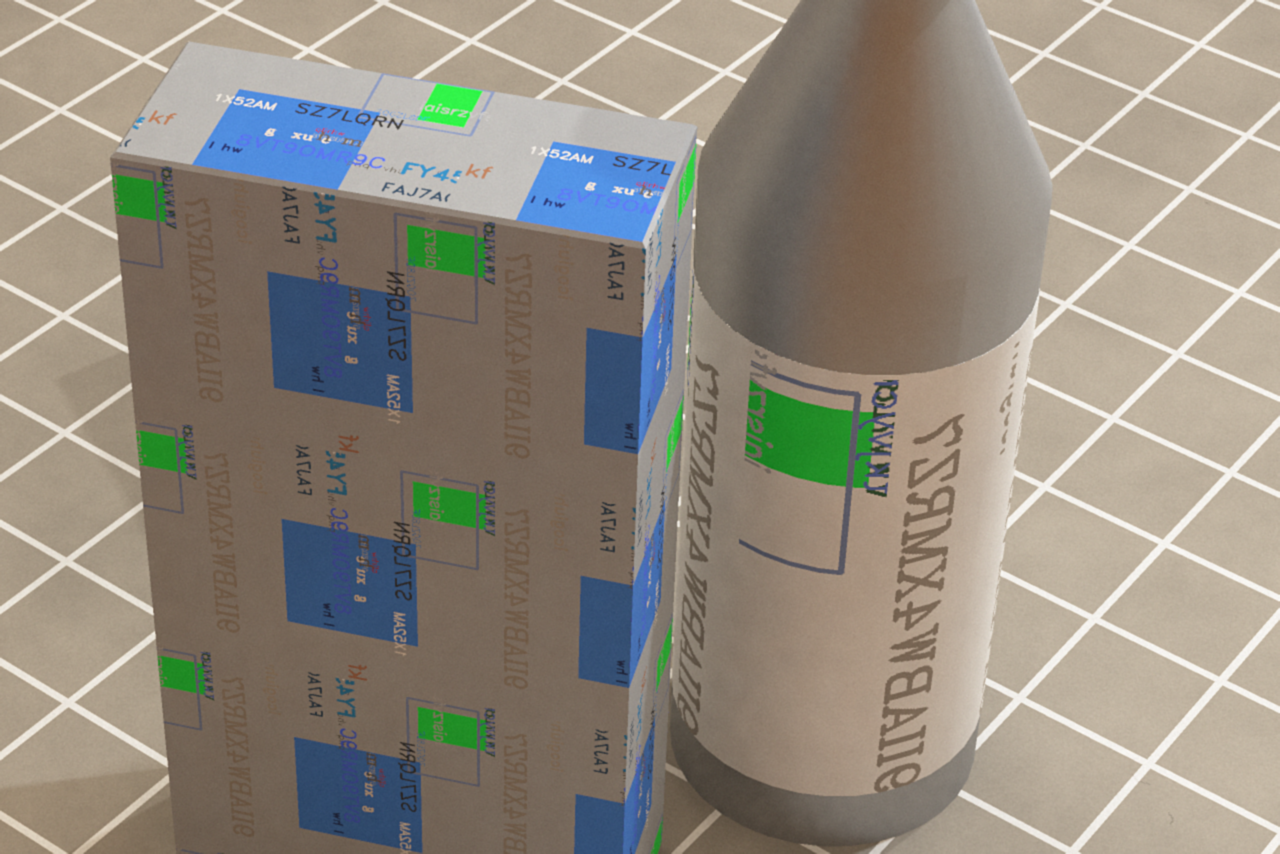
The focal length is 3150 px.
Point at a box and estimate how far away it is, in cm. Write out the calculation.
Pixel: (406, 456)
Endpoints: (137, 445), (679, 472)
Apparent span = sqrt((679 - 137)^2 + (472 - 445)^2) = 543 px
Real span: about 9.7 cm
Depth = focal length * real span / apparent span = 3150 * 9.7 / 543 = 56.3 cm
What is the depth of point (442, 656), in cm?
57.5
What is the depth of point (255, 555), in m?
0.570
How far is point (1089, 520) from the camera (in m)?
0.728
